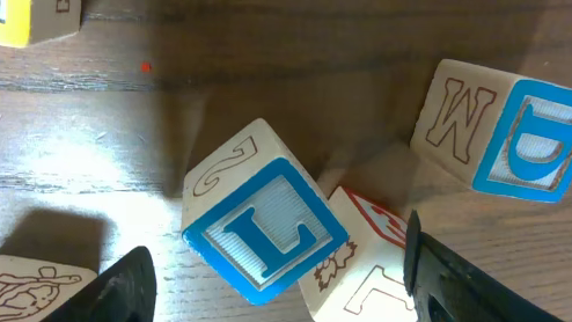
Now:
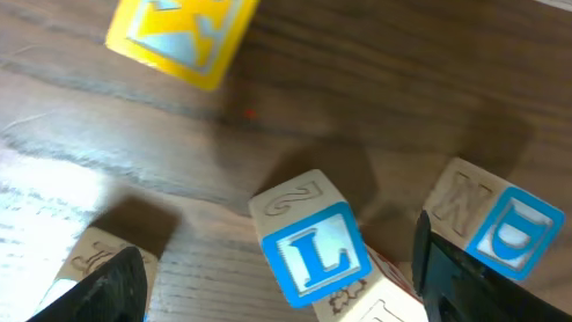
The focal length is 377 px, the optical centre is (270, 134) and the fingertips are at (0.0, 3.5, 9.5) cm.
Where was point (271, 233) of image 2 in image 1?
[195, 220]
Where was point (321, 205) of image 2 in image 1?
[253, 169]
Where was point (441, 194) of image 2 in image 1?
[433, 112]
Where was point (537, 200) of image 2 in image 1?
[565, 90]
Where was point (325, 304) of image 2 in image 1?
[311, 277]
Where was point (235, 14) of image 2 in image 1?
out of view
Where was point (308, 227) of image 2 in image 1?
[242, 203]
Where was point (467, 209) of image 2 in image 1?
[467, 125]
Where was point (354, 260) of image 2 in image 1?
[320, 229]
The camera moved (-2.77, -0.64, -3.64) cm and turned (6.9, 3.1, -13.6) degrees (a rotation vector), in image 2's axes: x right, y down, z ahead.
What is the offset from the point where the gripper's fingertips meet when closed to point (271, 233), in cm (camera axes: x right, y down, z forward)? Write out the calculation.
Match in image 1: (195, 220)
Lens distortion: small
Corrected for the turn = (195, 220) rotated by (-6.9, -3.1, 13.6) degrees = (146, 247)
Parallax in x = 146 − 271 = -125 px
Pixels from centre = 146 − 270 = -124 px
Depth = (focal length × move right − pixels from centre × move ahead) ÷ parallax = (377 × (-2.77) − (-124) × (-3.64)) ÷ (-125) = (-1044.29 − 451.36) ÷ (-125) = -1495.65 ÷ (-125) = 12.0 cm
Right of the camera = (x − centre x) × depth ÷ focal length = (271 − 270) × 12.0 ÷ 377 = 0.0 cm
Down from the camera = (y − centre y) × depth ÷ focal length = (233 − 134) × 12.0 ÷ 377 = 3.2 cm
Offset = (right, down, depth) − fingertips = (0.0, 3.2, 12.0) − (0.0, 3.5, 9.5) = (0.0, -0.3, 2.5) cm
Between the fingers? no
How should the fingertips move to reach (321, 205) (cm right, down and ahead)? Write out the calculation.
Match in image 1: (253, 169)
Lens distortion: small
Corrected for the turn = (253, 169) rotated by (-6.9, -3.1, 13.6) degrees = (219, 208)
Parallax in x = 219 − 321 = -102 px
Pixels from centre = 219 − 270 = -51 px
Depth = (focal length × move right − pixels from centre × move ahead) ÷ parallax = (377 × (-2.77) − (-51) × (-3.64)) ÷ (-102) = (-1044.29 − 185.64) ÷ (-102) = -1229.93 ÷ (-102) = 12.1 cm
Right of the camera = (x − centre x) × depth ÷ focal length = (321 − 270) × 12.1 ÷ 377 = 1.6 cm
Down from the camera = (y − centre y) × depth ÷ focal length = (205 − 134) × 12.1 ÷ 377 = 2.3 cm
Offset = (right, down, depth) − fingertips = (1.6, 2.3, 12.1) − (0.0, 3.5, 9.5) = (1.6, -1.2, 2.6) cm
Between the fingers? no
